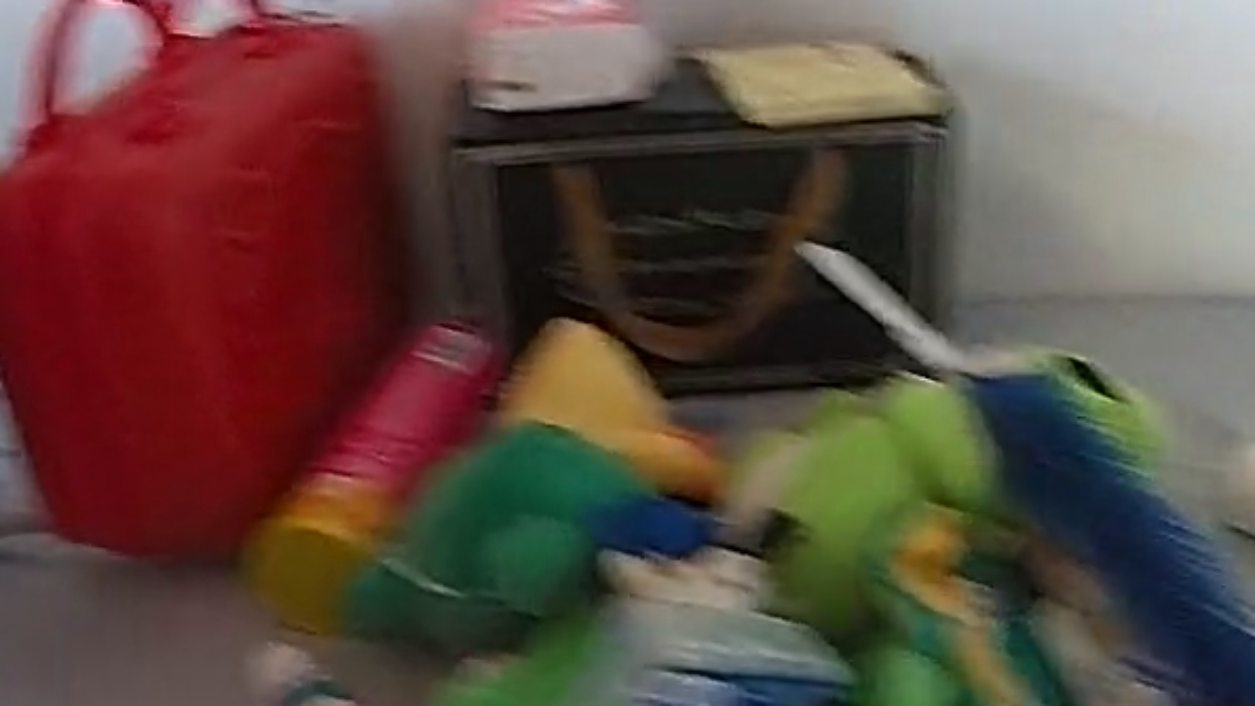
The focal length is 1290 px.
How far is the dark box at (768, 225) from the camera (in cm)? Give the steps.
Actual span ≈ 28.2 cm
Opposite edges: (448, 217), (948, 231)
Span in pixels = √((948 - 448)² + (231 - 217)²) = 500 px
Depth = focal length × actual span / span in pixels = 1290 × 28.2 / 500 = 72.8 cm
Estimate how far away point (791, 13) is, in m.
0.76
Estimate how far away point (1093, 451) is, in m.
0.53
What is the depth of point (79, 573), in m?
0.66
